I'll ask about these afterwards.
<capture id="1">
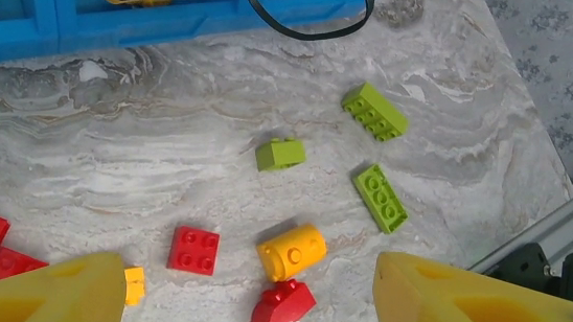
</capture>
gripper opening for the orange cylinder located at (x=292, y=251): 3 cm
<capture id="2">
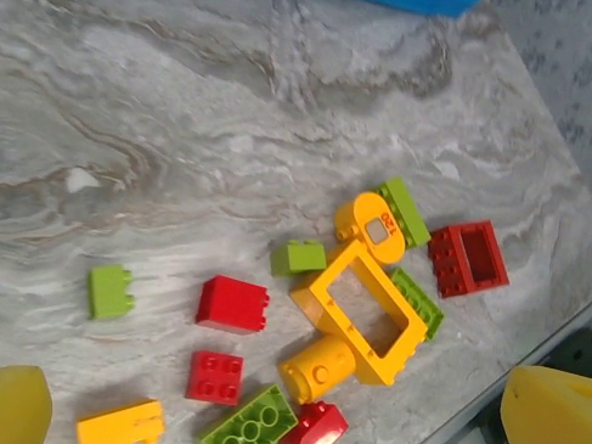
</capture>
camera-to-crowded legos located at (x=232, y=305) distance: 32 cm
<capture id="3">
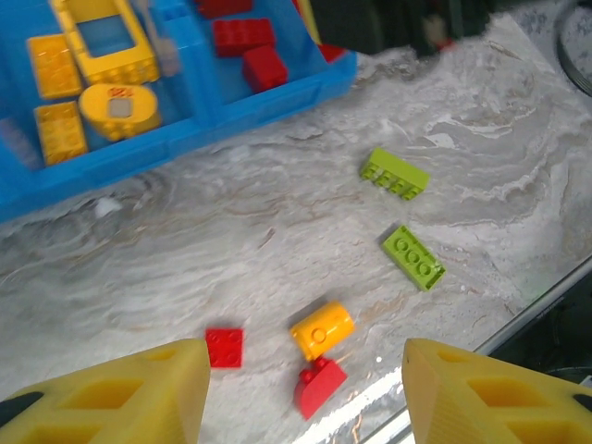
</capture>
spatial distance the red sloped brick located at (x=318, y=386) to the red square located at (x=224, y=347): 8 cm
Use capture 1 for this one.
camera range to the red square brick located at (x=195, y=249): 31 cm
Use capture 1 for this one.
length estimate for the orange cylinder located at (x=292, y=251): 6 cm
